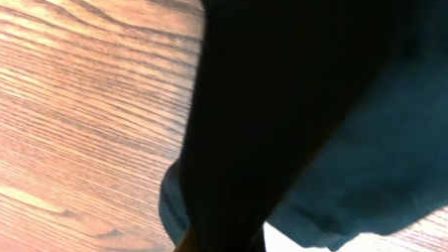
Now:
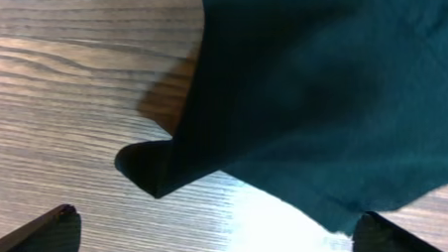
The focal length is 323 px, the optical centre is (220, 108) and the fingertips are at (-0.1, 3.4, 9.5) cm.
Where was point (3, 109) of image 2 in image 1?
[21, 57]
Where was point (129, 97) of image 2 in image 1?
[166, 68]
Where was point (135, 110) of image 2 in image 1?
[171, 85]
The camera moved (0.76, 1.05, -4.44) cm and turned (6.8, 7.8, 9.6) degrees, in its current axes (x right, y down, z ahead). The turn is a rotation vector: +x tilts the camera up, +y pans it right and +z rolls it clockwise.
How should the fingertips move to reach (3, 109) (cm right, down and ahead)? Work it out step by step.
Match in image 1: (21, 57)
Lens distortion: small
With the camera's turn undone = (21, 57) rotated by (-6.8, -7.8, -9.6) degrees = (-47, 133)
Parallax in x = -47 - 3 = -50 px
Pixels from centre = -47 - 220 = -267 px
Depth = (focal length × move right - pixels from centre × move ahead) / parallax = (323 × 0.76 - (-267) × (-4.44)) / (-50) = (245.48 - 1185.48) / (-50) = -940 / (-50) = 18.8 cm
Right of the camera = (x - centre x) × depth / focal length = (3 - 220) × 18.8 / 323 = -12.6 cm
Down from the camera = (y - centre y) × depth / focal length = (109 - 108) × 18.8 / 323 = 0.1 cm
From the fingertips = (right, down, depth) - fingertips = (-12.6, 0.1, 18.8) - (-0.1, 3.4, 9.5) = (-12.5, -3.3, 9.3) cm
Would closing now pinch that exact spot? no
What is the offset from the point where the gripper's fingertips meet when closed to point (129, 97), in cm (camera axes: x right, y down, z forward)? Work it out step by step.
Match in image 1: (166, 68)
Lens distortion: small
With the camera's turn undone = (166, 68) rotated by (-6.8, -7.8, -9.6) degrees = (117, 119)
Parallax in y = 119 - 97 = 22 px
Pixels from centre = 119 - 108 = 11 px
Depth = (focal length × move down - pixels from centre × move ahead) / parallax = (323 × 1.05 - 11 × (-4.44)) / 22 = (339.15 - (-48.84)) / 22 = 387.99 / 22 = 17.6 cm
Right of the camera = (x - centre x) × depth / focal length = (129 - 220) × 17.6 / 323 = -5.0 cm
Down from the camera = (y - centre y) × depth / focal length = (97 - 108) × 17.6 / 323 = -0.6 cm
From the fingertips = (right, down, depth) - fingertips = (-5.0, -0.6, 17.6) - (-0.1, 3.4, 9.5) = (-4.9, -4.0, 8.1) cm
Would closing now pinch that exact spot? no
